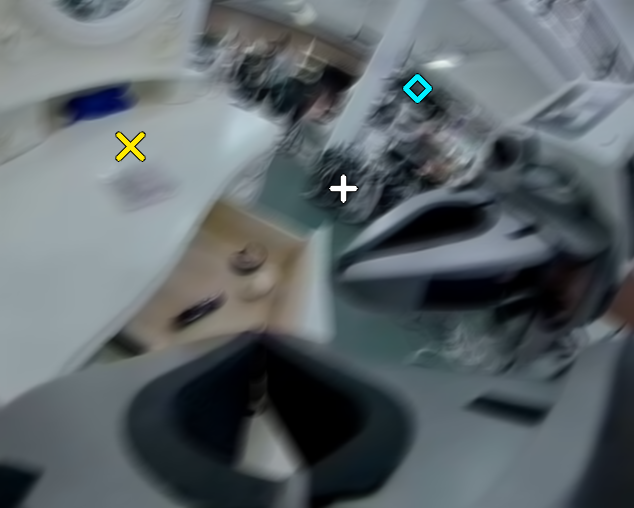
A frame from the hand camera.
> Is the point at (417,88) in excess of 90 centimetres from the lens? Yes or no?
Yes.
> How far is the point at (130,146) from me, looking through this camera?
29.2 centimetres.
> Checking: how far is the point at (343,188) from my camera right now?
210.3 centimetres.
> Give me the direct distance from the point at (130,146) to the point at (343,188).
193.7 centimetres.
